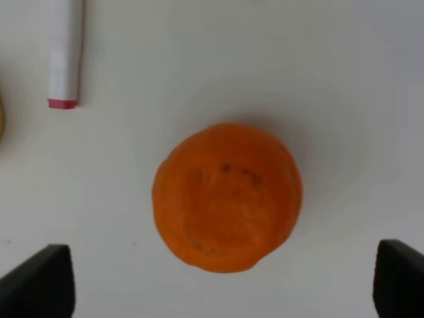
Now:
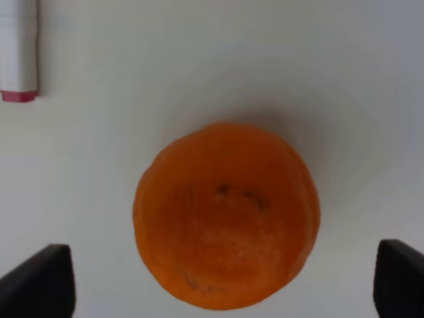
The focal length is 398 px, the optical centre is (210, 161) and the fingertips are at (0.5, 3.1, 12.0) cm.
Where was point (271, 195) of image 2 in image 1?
[263, 174]
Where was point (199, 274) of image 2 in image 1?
[204, 238]
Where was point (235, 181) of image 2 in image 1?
[235, 162]
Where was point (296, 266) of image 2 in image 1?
[283, 234]
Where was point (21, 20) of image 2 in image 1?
[69, 43]
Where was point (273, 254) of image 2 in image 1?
[264, 221]
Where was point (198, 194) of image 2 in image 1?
[205, 173]
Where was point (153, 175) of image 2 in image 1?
[169, 162]
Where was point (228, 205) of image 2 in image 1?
[229, 181]
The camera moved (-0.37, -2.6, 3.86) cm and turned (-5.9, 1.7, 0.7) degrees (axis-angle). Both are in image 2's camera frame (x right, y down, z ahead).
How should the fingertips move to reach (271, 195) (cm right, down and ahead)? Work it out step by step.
Same point in image 1: (263, 174)
Lens distortion: small
Corrected for the turn = (263, 174) rotated by (5.9, -1.7, -0.7) degrees = (251, 132)
Disparity in y = 132 - 195 = -63 px
Pixels from centre = 132 - 161 = -29 px
Depth = (focal length * move down - pixels from centre * move ahead) / disparity = (398 * (-2.6) - (-29) * 3.86) / (-63) = (-1034.8 - (-111.94)) / (-63) = -922.86 / (-63) = 14.6 cm
Right of the camera = (x - centre x) * depth / focal length = (271 - 210) * 14.6 / 398 = 2.2 cm
Down from the camera = (y - centre y) * depth / focal length = (195 - 161) * 14.6 / 398 = 1.2 cm
Offset = (right, down, depth) - fingertips = (2.2, 1.2, 14.6) - (0.5, 3.1, 12.0) = (1.7, -1.9, 2.6) cm
Would closing now pinch that exact spot? no
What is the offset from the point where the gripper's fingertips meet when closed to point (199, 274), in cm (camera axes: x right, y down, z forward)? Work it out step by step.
Same point in image 1: (204, 238)
Lens distortion: small
Corrected for the turn = (204, 238) rotated by (5.9, -1.7, -0.7) degrees = (193, 196)
Disparity in y = 196 - 274 = -78 px
Pixels from centre = 196 - 161 = 35 px
Depth = (focal length * move down - pixels from centre * move ahead) / disparity = (398 * (-2.6) - 35 * 3.86) / (-78) = (-1034.8 - 135.1) / (-78) = -1169.9 / (-78) = 15.0 cm
Right of the camera = (x - centre x) * depth / focal length = (199 - 210) * 15.0 / 398 = -0.4 cm
Down from the camera = (y - centre y) * depth / focal length = (274 - 161) * 15.0 / 398 = 4.3 cm
Offset = (right, down, depth) - fingertips = (-0.4, 4.3, 15.0) - (0.5, 3.1, 12.0) = (-0.9, 1.2, 3.0) cm
Would closing now pinch that exact spot? no
